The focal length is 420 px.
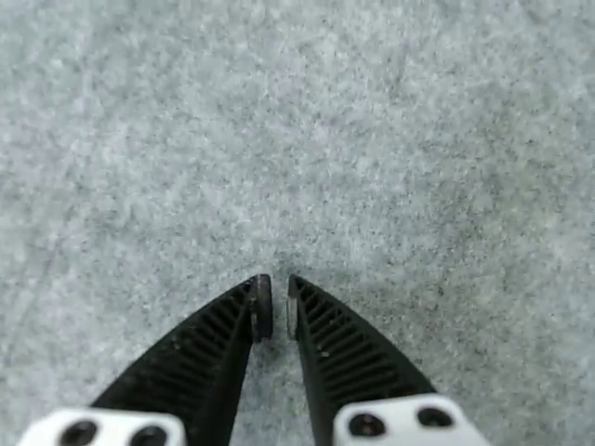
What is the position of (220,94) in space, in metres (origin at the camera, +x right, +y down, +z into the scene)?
(-0.021, -0.039, 0.134)

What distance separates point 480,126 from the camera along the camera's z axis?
0.456ft

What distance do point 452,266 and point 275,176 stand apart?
0.06m

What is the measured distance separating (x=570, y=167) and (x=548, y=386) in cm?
7.2

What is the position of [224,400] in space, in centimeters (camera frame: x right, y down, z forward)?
(-1.3, 3.8, 8.9)

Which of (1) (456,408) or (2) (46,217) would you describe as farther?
(2) (46,217)

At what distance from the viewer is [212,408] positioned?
81 mm

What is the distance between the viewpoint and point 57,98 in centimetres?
13.2

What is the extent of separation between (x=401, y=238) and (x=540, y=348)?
0.188 feet

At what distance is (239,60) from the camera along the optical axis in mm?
135

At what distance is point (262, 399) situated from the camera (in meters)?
0.13

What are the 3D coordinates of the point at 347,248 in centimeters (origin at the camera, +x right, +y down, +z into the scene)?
(1.9, 1.0, 13.3)

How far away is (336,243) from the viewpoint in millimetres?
133

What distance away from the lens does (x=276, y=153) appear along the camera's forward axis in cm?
13.3

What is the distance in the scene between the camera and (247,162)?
0.13 metres

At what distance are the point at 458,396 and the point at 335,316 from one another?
2.30 inches

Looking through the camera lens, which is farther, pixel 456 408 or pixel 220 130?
pixel 220 130

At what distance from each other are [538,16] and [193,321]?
0.15 metres

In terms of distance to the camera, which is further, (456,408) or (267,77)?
(267,77)

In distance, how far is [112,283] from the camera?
0.13m

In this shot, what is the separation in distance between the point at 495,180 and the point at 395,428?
9.6cm
